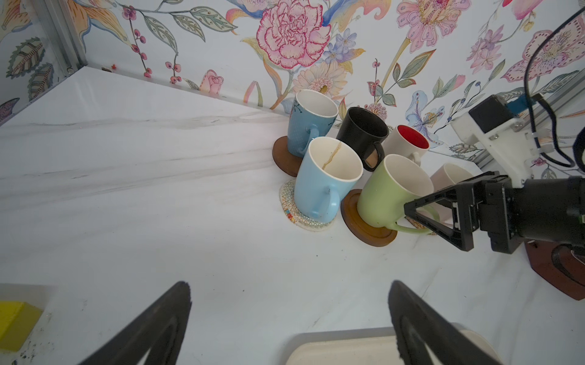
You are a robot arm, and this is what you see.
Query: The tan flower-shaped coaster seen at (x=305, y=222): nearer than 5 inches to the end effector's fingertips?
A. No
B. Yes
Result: A. No
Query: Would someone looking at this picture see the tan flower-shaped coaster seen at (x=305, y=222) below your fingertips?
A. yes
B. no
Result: B. no
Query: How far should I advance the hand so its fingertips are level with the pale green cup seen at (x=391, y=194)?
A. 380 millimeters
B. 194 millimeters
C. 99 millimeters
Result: B. 194 millimeters
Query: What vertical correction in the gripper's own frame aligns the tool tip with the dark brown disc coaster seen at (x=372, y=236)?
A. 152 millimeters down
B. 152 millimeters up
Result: A. 152 millimeters down
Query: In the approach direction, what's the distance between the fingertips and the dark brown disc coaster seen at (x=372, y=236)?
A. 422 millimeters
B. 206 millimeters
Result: B. 206 millimeters
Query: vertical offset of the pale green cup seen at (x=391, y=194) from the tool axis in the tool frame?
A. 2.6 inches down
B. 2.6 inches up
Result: A. 2.6 inches down
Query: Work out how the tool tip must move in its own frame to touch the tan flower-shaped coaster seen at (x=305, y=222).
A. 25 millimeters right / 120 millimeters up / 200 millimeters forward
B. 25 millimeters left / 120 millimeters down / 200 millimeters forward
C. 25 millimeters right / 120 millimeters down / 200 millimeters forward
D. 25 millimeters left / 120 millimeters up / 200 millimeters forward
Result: C. 25 millimeters right / 120 millimeters down / 200 millimeters forward
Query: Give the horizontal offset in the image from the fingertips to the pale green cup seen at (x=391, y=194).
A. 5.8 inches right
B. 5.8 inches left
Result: A. 5.8 inches right
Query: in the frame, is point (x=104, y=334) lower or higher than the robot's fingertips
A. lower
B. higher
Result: A. lower
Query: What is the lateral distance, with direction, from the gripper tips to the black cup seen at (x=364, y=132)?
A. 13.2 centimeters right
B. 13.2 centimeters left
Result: A. 13.2 centimeters right
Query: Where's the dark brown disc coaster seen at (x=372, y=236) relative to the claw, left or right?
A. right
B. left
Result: A. right
